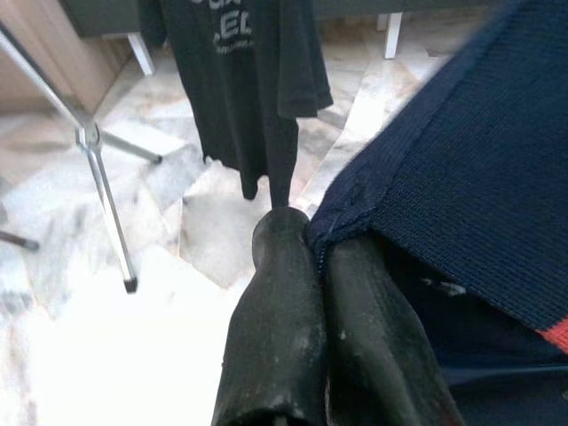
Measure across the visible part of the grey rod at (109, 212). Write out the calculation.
Actual size ≈ 30.7 cm
Edges: (91, 148), (130, 281)
Size in pixels = √((130 − 91)² + (281 − 148)²) = 139 px
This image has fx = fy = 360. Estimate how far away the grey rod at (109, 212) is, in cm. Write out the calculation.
Depth = focal length × actual size ÷ size in pixels = 360 × 30.7 ÷ 139 = 79.5 cm
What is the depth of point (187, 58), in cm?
66.6
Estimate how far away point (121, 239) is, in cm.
81.0
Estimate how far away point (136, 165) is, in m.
1.09
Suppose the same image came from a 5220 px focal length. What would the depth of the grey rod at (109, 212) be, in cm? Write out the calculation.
Depth = focal length × actual size ÷ size in pixels = 5220 × 30.7 ÷ 139 = 1152.9 cm
